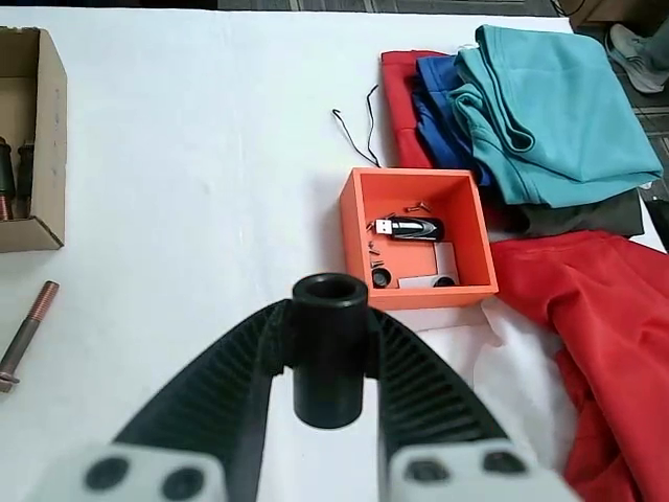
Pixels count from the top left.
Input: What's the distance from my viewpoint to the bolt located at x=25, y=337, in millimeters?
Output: 308 millimeters
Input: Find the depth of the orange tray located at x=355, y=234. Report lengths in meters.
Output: 0.347 meters
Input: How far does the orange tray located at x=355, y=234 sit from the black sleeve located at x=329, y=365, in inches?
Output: 8.6 inches
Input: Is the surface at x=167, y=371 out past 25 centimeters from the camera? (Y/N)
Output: Y
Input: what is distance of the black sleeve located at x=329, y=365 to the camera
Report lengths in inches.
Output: 5.3 inches
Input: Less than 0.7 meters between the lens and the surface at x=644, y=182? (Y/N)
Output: Y
